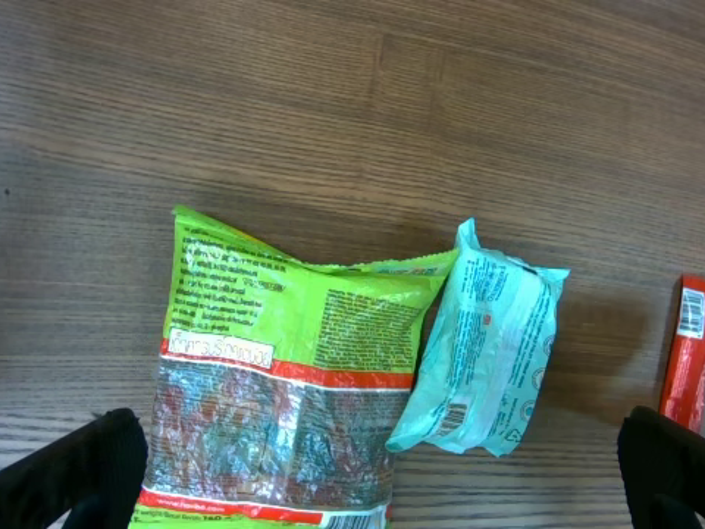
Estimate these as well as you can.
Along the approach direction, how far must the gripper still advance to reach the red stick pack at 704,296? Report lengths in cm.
roughly 22 centimeters
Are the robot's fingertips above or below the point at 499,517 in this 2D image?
above
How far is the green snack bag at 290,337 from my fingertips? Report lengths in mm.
roughly 141 millimeters
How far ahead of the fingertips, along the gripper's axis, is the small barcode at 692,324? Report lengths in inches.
roughly 8 inches
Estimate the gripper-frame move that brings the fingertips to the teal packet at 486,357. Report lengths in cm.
right: 5 centimeters, down: 8 centimeters, forward: 13 centimeters
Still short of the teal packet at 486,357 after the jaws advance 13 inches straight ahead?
no
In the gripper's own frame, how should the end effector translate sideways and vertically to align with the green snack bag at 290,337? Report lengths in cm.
left: 5 centimeters, down: 6 centimeters
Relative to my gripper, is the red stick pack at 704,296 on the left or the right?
right
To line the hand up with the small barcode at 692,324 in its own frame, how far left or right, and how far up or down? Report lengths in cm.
right: 21 centimeters, down: 11 centimeters
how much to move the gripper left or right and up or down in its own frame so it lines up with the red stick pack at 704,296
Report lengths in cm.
right: 22 centimeters, down: 9 centimeters
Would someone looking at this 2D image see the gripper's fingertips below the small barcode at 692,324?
yes
